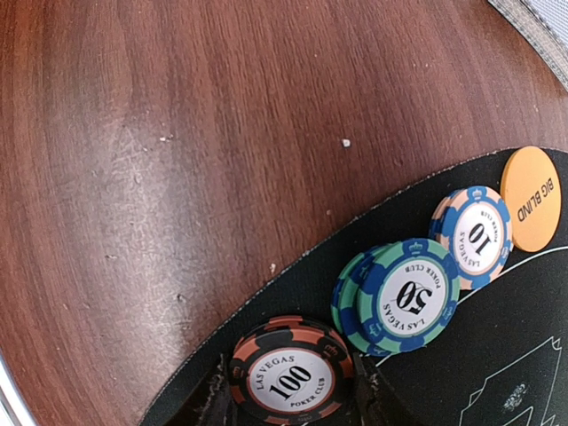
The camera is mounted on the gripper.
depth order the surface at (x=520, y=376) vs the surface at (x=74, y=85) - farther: The surface at (x=520, y=376)
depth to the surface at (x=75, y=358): 3.4 inches
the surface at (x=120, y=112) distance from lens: 3.5 inches
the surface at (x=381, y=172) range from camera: 4.0 inches
